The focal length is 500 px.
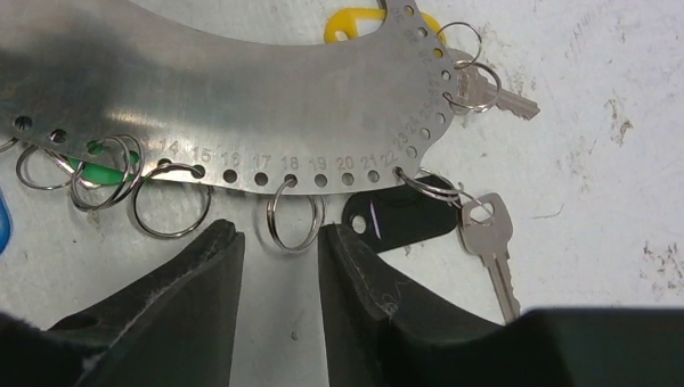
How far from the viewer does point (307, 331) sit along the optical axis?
158 mm

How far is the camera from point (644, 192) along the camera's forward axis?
23.7 centimetres

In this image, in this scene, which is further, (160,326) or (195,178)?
(195,178)

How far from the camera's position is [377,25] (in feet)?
0.601

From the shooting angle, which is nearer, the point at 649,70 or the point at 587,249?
the point at 587,249

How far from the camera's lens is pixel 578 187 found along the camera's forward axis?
0.219 m

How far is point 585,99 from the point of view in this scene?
229mm

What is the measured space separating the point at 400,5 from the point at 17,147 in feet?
0.458

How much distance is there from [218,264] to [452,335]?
0.174 ft

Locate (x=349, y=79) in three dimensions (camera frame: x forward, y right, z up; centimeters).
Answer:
(17.0, 0.2, 3.9)

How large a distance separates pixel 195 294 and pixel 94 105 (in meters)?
0.077

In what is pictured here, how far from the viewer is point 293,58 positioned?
16.4 centimetres

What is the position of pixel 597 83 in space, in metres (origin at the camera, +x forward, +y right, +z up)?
(0.234, 0.115, 0.050)

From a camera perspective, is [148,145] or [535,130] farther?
[535,130]

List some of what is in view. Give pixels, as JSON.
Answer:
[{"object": "small split ring", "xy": [292, 222]}]

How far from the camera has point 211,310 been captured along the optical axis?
8.8 cm

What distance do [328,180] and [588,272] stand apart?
0.124m

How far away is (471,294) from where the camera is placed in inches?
7.40
